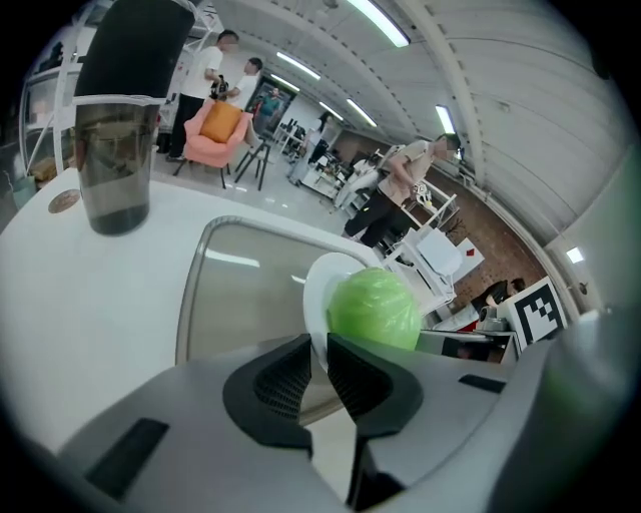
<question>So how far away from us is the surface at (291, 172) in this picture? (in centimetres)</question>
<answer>~291.5 cm.</answer>
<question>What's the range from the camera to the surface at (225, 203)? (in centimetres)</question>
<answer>~23.1 cm.</answer>
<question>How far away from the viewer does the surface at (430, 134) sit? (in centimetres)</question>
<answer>~244.2 cm.</answer>
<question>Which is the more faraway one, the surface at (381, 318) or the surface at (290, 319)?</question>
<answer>The surface at (290, 319).</answer>
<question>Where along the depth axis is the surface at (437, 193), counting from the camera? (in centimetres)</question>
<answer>~264.3 cm.</answer>
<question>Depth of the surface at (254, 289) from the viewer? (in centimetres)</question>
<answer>~16.5 cm.</answer>
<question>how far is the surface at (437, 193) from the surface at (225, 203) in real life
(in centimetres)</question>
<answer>~384.3 cm.</answer>
